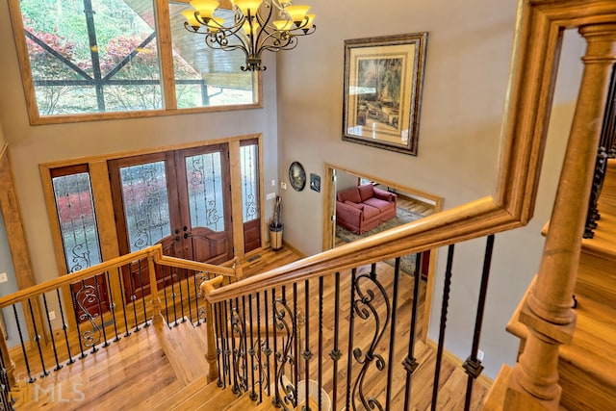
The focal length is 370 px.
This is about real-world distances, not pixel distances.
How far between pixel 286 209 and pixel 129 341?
142 inches

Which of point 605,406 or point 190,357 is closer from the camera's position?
point 605,406

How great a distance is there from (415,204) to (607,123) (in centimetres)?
902

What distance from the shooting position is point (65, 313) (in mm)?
4789

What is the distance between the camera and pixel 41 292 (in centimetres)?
309

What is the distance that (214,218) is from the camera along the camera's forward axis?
6.04 meters

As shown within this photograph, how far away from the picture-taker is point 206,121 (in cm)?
544

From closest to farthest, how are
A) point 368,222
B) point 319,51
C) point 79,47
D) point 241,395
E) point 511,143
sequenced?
point 511,143
point 241,395
point 79,47
point 319,51
point 368,222

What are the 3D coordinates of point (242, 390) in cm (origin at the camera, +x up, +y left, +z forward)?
(-125, 44, 249)

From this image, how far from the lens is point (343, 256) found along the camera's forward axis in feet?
3.67

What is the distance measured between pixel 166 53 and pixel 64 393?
3.93m

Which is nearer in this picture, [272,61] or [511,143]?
[511,143]

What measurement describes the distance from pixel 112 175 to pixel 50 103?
3.41 feet

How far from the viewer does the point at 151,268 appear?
3.83 metres

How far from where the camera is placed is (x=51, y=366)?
167 inches

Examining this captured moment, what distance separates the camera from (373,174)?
4.75m

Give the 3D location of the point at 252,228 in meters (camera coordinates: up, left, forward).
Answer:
(-0.42, 1.00, 6.67)

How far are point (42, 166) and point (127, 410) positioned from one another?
114 inches

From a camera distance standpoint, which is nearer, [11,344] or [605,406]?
[605,406]

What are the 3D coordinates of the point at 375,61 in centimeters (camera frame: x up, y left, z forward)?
(171, -80, 438)

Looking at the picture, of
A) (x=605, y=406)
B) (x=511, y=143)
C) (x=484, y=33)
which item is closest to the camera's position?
(x=511, y=143)

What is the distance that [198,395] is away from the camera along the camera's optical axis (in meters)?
2.62

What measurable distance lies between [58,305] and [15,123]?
2277mm
